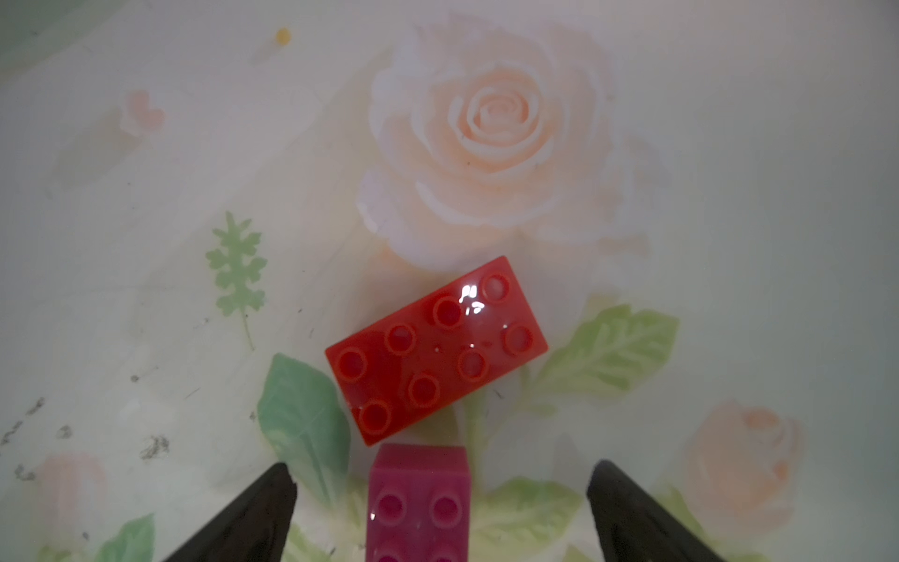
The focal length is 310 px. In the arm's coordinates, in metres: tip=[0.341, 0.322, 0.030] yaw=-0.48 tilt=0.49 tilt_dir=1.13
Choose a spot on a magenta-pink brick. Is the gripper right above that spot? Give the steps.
Magenta-pink brick: at (419, 478)
Where the gripper would land: (443, 473)
Gap right in the picture ≈ -0.006 m
Gap up in the picture ≈ 0.003 m
Picture right, in the arm's axes = (cos(yaw), sin(yaw)) = (cos(-0.48), sin(-0.48)) = (0.887, -0.462)
Picture up, in the arm's axes = (-sin(yaw), cos(yaw)) = (0.462, 0.887)
Move = gap right × picture right + gap up × picture up = -0.006 × (0.887, -0.462) + 0.003 × (0.462, 0.887) = (-0.004, 0.005) m
Goal = tip + move = (0.341, 0.322) + (-0.004, 0.005) = (0.337, 0.327) m
Distance to move = √((-0.004)² + 0.005²) = 0.006 m
Lined up (within 0.02 m)? 0.006 < 0.02, so yes
